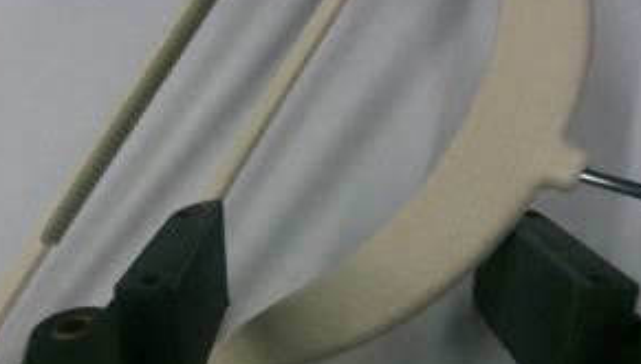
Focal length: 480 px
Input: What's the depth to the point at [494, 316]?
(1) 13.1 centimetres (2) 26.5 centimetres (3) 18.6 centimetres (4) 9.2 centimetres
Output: 4
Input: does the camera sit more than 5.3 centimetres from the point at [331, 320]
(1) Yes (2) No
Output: 1
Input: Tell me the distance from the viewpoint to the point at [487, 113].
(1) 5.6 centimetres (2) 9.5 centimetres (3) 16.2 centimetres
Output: 2
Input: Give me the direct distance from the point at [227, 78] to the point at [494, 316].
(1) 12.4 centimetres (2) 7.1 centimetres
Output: 1
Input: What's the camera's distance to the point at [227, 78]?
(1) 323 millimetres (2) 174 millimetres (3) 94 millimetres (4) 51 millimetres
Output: 2
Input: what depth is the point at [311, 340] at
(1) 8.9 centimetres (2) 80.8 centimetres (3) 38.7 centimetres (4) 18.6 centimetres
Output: 1
